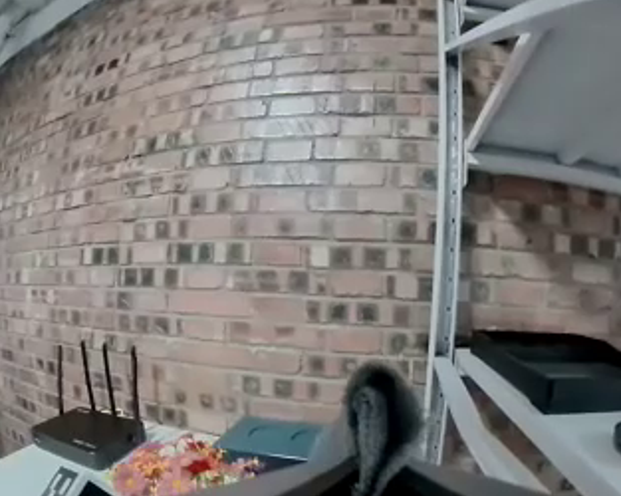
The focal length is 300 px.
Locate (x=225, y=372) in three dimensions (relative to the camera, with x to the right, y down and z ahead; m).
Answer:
(-0.210, 0.283, 0.674)

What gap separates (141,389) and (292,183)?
2.178ft

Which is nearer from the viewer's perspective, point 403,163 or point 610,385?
point 610,385

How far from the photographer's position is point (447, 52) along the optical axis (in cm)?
58.1

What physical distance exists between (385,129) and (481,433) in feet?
2.05

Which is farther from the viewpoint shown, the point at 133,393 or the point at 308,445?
the point at 133,393

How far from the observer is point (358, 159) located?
66.3cm

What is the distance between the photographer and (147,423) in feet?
2.29

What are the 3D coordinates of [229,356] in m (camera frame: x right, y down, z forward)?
(-0.196, 0.244, 0.676)

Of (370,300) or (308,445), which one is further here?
(370,300)

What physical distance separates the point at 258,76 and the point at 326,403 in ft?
2.67

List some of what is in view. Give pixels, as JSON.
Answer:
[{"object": "grey cloth", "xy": [375, 435]}]

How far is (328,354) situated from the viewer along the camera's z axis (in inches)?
24.32

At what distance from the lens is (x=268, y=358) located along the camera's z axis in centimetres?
65.0

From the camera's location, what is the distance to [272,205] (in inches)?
27.46

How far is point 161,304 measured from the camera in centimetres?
74.1

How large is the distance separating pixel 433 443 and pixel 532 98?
62.7 cm

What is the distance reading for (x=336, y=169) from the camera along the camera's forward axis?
67.2 centimetres
